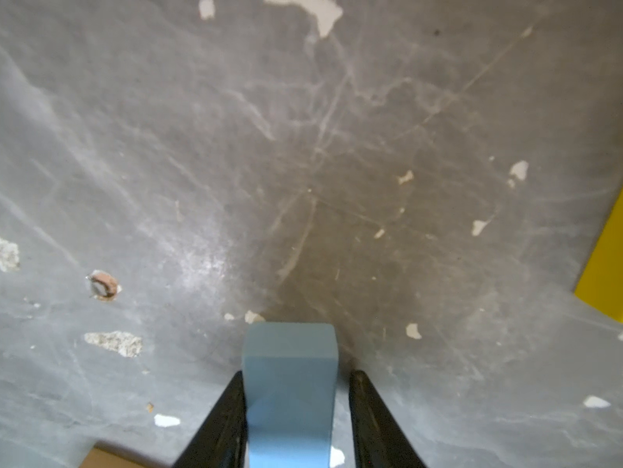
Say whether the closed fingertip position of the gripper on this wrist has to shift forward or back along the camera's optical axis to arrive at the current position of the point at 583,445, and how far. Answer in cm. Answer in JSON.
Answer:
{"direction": "forward", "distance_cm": 2.1}

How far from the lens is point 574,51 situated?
0.226 ft

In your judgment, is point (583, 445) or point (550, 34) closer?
point (550, 34)

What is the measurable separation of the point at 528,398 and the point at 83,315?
164 millimetres

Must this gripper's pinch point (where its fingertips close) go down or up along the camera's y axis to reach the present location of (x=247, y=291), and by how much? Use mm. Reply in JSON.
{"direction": "up", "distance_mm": 34}

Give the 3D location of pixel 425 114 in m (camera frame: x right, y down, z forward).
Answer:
(0.029, -0.029, 0.071)

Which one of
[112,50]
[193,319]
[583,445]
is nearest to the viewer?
[112,50]

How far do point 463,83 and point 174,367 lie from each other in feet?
0.40

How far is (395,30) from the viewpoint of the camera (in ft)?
0.21

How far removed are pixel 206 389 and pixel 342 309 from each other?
0.195 ft

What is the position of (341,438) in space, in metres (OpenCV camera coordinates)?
(0.012, 0.078, 0.108)

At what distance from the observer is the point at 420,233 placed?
0.08 m

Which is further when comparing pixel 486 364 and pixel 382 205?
pixel 486 364

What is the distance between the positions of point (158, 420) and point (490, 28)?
0.16 metres

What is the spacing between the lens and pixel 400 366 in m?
0.10

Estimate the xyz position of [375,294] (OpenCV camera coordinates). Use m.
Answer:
(0.021, 0.019, 0.088)

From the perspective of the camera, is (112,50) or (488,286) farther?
(488,286)

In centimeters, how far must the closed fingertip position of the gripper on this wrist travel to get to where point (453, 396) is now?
6.0

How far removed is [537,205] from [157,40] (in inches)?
4.37

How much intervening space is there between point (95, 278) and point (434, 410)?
130 mm

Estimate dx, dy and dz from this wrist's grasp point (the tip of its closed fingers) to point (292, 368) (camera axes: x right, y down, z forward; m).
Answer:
(0.000, -0.014, -0.017)

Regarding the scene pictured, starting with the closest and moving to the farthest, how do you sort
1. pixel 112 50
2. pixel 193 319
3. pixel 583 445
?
pixel 112 50 < pixel 193 319 < pixel 583 445

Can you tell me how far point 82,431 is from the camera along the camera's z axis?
10.1 centimetres

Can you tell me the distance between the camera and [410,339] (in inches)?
3.70

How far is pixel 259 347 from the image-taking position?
0.259 ft

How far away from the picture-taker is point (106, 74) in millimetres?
64

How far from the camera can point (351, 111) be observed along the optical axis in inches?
2.75
